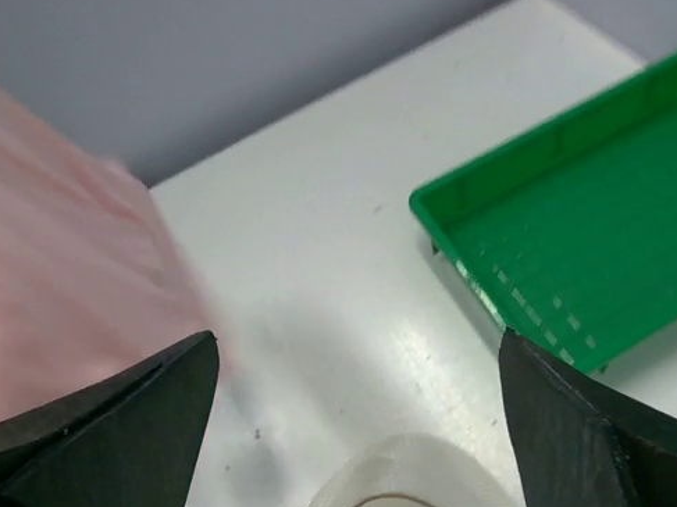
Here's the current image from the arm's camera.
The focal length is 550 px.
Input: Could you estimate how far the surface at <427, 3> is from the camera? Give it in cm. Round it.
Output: 79
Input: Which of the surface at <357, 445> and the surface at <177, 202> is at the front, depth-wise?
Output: surface at <357, 445>
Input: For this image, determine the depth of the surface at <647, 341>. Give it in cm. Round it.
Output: 48
